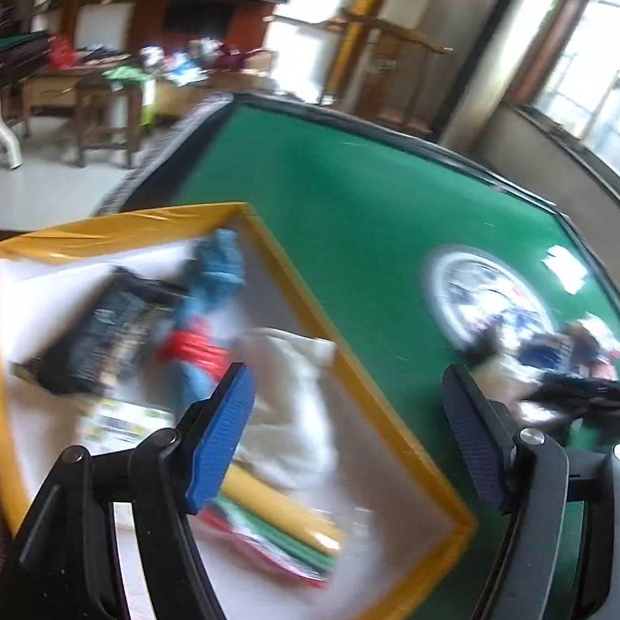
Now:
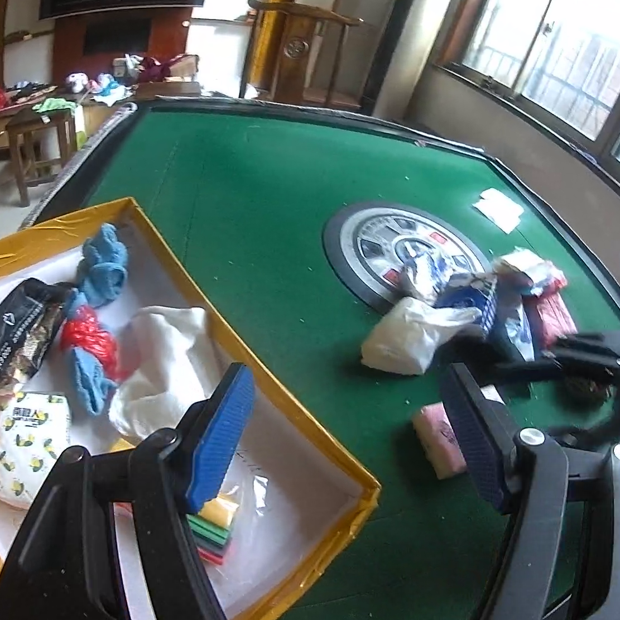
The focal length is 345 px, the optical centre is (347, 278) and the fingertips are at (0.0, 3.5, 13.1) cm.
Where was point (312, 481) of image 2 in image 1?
[406, 514]
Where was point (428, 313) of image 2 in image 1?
[518, 370]
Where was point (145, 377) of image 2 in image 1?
[267, 405]
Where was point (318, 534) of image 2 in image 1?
[405, 562]
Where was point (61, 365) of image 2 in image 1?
[163, 377]
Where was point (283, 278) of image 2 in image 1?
[383, 312]
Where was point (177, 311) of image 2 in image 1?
[301, 339]
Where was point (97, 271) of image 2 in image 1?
[211, 279]
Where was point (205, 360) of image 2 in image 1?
[326, 394]
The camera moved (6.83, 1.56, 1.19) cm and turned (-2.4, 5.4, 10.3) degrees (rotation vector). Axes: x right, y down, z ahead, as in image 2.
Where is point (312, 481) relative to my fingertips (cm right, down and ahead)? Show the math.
In image 1: (406, 514)
Lens distortion: too large to triangulate
Depth by eye ~ 18.8 cm
Right of the camera ~ -2.2 cm
Down from the camera ~ 12.6 cm
Offset = (right, down, depth) - fingertips = (-2.2, 12.6, 18.8) - (0.0, 3.5, 13.1) = (-2.2, 9.1, 5.7) cm
Would the fingertips close on that exact spot? no
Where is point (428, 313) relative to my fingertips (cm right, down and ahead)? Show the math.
In image 1: (518, 370)
Lens distortion: too large to triangulate
Depth by eye ~ 26.6 cm
Right of the camera ~ 6.4 cm
Down from the camera ~ 2.8 cm
Offset = (right, down, depth) - fingertips = (6.4, 2.8, 26.6) - (0.0, 3.5, 13.1) = (6.4, -0.7, 13.5) cm
Would the fingertips close on that exact spot? no
